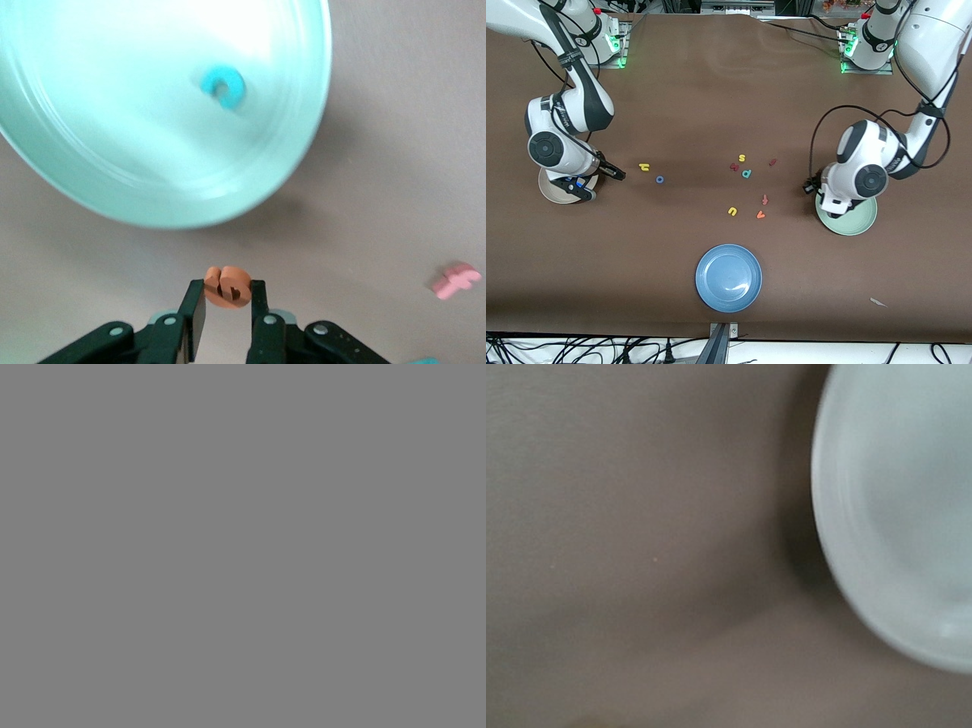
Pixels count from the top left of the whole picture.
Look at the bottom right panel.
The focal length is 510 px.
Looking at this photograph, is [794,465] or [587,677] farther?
[587,677]

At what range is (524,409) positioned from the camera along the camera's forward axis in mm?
205

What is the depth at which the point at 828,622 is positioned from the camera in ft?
0.806

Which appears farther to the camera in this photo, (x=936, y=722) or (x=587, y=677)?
(x=936, y=722)

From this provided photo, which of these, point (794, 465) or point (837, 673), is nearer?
point (794, 465)

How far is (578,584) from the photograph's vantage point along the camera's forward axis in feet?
0.748

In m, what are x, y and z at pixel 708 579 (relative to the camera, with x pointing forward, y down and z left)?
(0.233, 0.015, 0.009)

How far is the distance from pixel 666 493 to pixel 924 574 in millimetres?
127

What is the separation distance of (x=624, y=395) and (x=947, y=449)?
0.141 meters

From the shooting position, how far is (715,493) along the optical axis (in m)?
0.222

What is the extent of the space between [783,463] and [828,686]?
0.385ft

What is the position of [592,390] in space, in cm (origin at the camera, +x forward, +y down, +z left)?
(20.5, -6.1, 5.4)

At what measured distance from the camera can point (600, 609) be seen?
0.763 ft

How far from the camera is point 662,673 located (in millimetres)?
245

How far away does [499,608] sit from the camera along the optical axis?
0.228m

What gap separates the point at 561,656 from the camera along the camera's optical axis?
23.7 centimetres

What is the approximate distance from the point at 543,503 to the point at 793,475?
0.107 meters
